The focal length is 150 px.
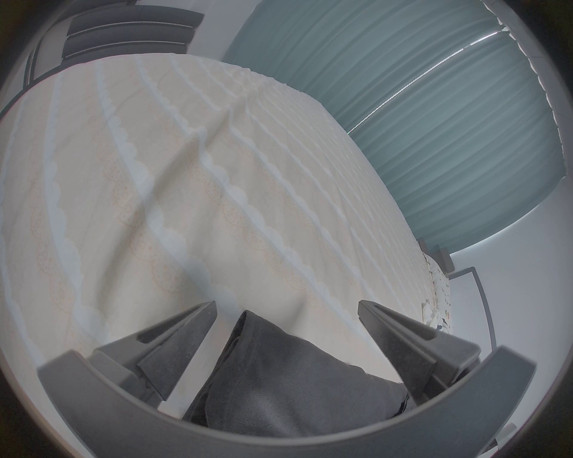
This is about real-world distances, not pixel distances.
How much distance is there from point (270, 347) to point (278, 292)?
47mm

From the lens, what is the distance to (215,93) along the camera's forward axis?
199mm

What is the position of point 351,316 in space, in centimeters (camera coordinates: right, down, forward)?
(8.9, 11.7, 18.1)

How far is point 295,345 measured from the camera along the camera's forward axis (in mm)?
112

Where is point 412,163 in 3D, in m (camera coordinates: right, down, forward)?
(1.086, -0.559, 1.025)

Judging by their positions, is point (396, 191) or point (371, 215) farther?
point (396, 191)

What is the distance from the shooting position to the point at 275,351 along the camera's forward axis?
99mm

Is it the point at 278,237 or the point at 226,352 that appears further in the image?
the point at 278,237

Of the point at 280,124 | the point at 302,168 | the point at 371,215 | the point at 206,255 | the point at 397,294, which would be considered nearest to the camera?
the point at 206,255

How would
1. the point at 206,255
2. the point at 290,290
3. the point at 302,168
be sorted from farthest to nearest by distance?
1. the point at 302,168
2. the point at 290,290
3. the point at 206,255

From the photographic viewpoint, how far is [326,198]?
26.1 centimetres

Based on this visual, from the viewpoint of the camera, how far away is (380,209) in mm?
521

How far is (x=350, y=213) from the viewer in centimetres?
30.2

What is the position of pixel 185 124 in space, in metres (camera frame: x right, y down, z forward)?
(-0.117, -0.121, 0.139)

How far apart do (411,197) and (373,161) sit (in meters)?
0.502

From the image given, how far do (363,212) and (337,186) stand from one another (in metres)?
0.112

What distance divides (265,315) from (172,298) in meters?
0.072

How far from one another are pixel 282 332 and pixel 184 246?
0.333ft

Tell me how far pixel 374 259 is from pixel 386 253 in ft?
0.330

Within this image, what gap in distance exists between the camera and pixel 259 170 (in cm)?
18.3

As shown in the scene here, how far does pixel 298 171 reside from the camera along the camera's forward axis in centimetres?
24.0

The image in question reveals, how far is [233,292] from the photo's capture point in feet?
0.362

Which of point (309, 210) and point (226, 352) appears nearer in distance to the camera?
point (226, 352)
